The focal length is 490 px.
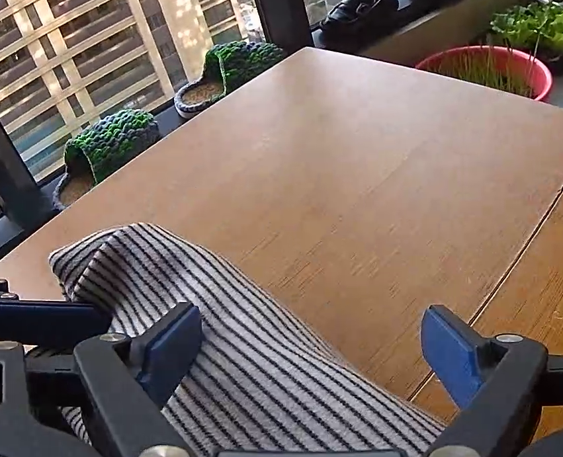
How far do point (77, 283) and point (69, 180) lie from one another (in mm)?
710

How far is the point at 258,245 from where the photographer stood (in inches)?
10.08

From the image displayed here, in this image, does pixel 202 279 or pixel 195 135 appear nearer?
pixel 202 279

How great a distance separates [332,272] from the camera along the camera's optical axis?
230 millimetres

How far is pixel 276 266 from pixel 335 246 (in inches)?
1.20

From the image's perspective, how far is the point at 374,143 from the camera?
0.962ft

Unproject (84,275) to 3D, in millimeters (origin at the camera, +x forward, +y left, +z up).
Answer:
(188, 80, -20)

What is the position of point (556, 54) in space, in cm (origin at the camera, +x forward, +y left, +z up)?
(111.6, -73.3, 46.0)

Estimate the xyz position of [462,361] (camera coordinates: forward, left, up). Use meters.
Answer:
(0.103, -0.040, -0.030)

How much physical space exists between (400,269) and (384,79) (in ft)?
0.591

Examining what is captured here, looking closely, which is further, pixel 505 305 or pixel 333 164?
pixel 333 164

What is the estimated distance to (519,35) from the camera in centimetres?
112.6

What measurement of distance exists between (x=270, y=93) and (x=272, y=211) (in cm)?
13.9

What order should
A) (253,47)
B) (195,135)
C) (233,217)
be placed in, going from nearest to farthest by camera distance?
1. (233,217)
2. (195,135)
3. (253,47)

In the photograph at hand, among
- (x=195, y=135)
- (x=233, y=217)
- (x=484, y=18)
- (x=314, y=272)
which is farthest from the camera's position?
(x=484, y=18)

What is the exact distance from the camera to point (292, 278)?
23.4 centimetres

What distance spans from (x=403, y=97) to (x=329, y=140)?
64mm

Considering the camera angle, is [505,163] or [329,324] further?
[505,163]

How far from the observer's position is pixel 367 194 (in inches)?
10.29

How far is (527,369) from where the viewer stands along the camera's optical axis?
0.254 ft

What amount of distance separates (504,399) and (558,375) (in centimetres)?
1.9

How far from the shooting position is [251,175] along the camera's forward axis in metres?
0.301

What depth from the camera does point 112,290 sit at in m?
0.189
